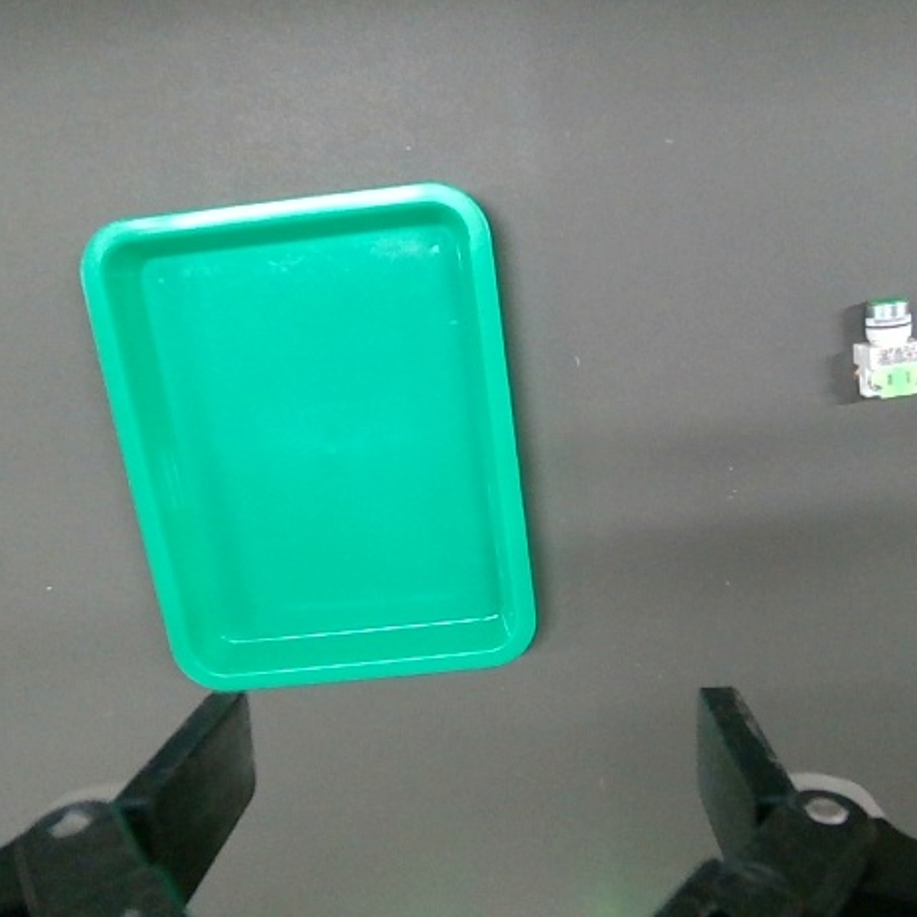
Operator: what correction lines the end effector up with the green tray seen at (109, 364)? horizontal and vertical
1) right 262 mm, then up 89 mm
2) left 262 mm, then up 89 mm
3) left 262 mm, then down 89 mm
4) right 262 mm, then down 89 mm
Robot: 2)
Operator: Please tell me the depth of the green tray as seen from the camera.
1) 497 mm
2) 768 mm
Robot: 1)
